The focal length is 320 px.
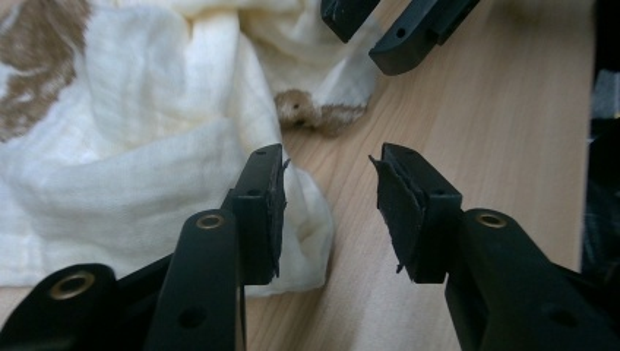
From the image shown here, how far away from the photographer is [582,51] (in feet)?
0.68

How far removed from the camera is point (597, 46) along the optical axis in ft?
0.70

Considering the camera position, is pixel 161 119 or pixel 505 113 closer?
pixel 161 119

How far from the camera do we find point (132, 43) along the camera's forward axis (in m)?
0.11

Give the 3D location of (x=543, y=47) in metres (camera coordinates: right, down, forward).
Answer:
(0.150, -0.083, 0.203)

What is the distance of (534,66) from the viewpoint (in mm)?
194

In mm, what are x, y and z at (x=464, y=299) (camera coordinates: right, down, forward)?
(33, 26, 67)

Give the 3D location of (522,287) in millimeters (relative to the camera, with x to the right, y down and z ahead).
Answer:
(36, 19, 53)

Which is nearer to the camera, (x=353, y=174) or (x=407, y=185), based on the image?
(x=407, y=185)

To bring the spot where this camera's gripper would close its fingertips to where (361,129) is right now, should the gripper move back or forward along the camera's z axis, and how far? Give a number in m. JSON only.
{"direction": "forward", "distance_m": 0.046}

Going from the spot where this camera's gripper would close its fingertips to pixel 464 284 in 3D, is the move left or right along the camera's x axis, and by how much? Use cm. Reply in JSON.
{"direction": "right", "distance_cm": 2.4}

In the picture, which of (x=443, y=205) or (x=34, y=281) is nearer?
(x=443, y=205)

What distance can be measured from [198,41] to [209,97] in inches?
0.95

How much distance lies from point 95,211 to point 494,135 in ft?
0.60

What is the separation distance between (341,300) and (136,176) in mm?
86

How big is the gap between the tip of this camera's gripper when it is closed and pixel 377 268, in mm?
44

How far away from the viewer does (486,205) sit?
0.484ft

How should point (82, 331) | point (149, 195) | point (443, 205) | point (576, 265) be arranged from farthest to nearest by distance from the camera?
1. point (576, 265)
2. point (149, 195)
3. point (443, 205)
4. point (82, 331)

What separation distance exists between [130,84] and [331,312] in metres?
0.11

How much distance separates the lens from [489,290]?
56 mm

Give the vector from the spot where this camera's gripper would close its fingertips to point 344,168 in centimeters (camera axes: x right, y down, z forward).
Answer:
(0.6, -0.5, 3.5)

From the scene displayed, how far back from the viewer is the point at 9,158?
12.2 centimetres

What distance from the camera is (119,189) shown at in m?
0.10

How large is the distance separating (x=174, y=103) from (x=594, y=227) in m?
0.30

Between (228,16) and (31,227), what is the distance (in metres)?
0.11

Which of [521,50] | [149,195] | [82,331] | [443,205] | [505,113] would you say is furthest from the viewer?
[521,50]

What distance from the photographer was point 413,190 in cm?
7.8
